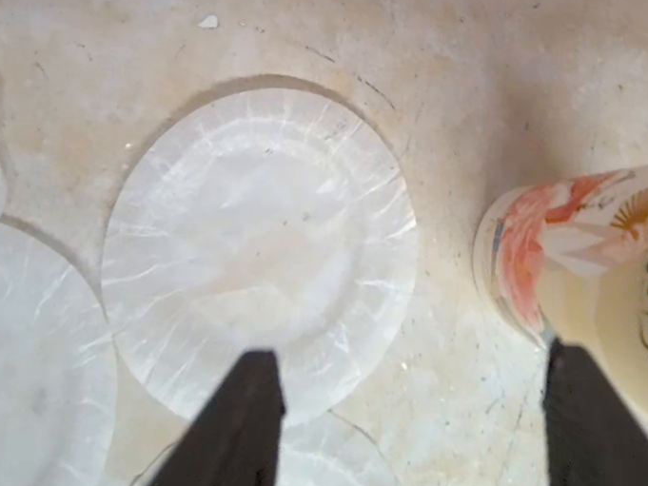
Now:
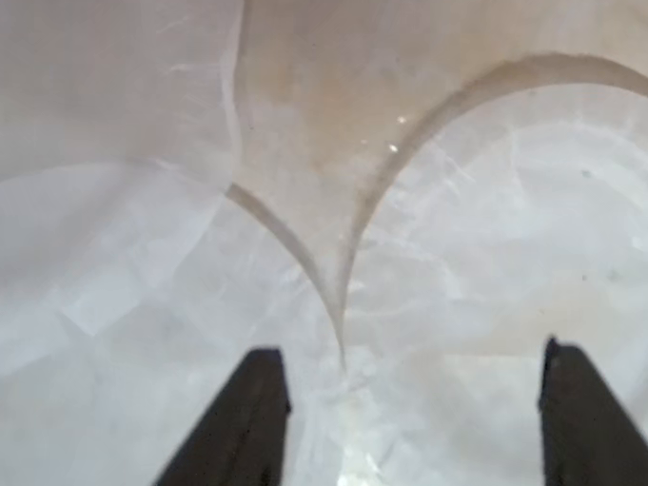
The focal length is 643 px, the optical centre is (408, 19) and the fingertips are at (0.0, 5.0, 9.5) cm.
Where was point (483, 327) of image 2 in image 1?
[214, 274]
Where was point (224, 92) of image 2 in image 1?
out of view
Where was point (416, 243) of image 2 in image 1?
[151, 225]
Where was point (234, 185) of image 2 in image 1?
[6, 215]
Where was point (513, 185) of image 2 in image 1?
[215, 171]
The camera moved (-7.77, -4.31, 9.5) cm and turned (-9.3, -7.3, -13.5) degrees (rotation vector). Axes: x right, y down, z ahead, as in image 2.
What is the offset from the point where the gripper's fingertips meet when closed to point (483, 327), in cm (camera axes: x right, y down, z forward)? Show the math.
Same point in image 1: (214, 274)
Lens distortion: small
Corrected for the turn = (214, 274) rotated by (9.3, 7.3, 13.5) degrees = (268, 116)
Shift in x = 268 - 483 = -215 px
Pixels from centre = 268 - 408 = -140 px
Depth = (focal length · move right - pixels from centre · move ahead) / shift = (643 · (-7.77) - (-140) · 9.5) / (-215) = (-4996.11 - (-1330)) / (-215) = -3666.11 / (-215) = 17.1 cm
Right of the camera ≈ 2.0 cm
Down from the camera ≈ 7.7 cm
From the fingertips = (right, down, depth) - fingertips = (2.0, 7.7, 17.1) - (0.0, 5.0, 9.5) = (2.0, 2.7, 7.6) cm
Is that point where the fingertips would close? no
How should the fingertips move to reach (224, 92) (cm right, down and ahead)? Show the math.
Same point in image 1: out of view, so can't triangulate
Depth ≈ 15.5 cm
Right of the camera = (x - centre x) · depth / focal length = (224 - 408) · 15.5 / 643 = -4.4 cm
Down from the camera = (y - centre y) · depth / focal length = (92 - 19) · 15.5 / 643 = 1.8 cm
From the fingertips = (right, down, depth) - fingertips = (-4.4, 1.8, 15.5) - (0.0, 5.0, 9.5) = (-4.4, -3.2, 6.0) cm
Is that point where the fingertips would close? no
